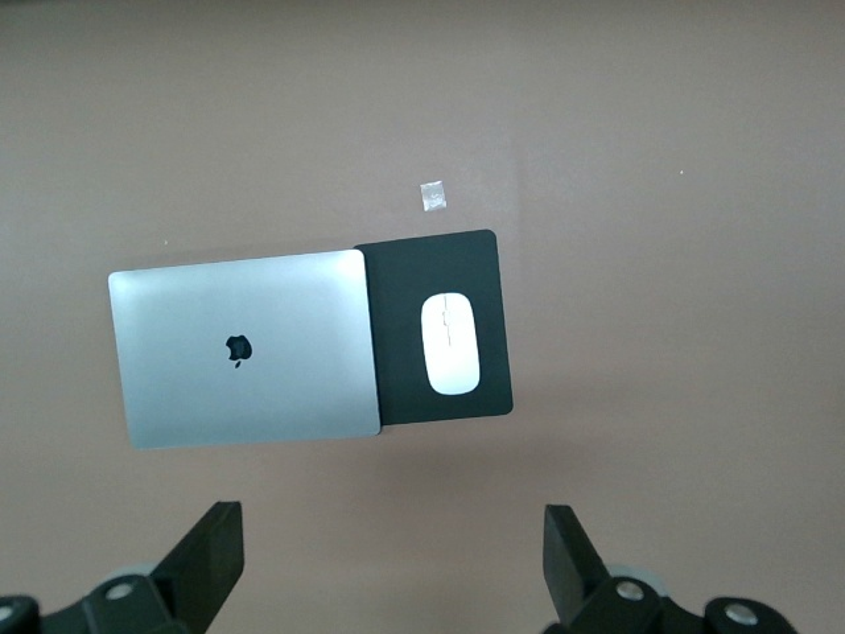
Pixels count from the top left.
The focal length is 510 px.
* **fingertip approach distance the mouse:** 40.8 cm.
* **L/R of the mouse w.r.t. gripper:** Right.
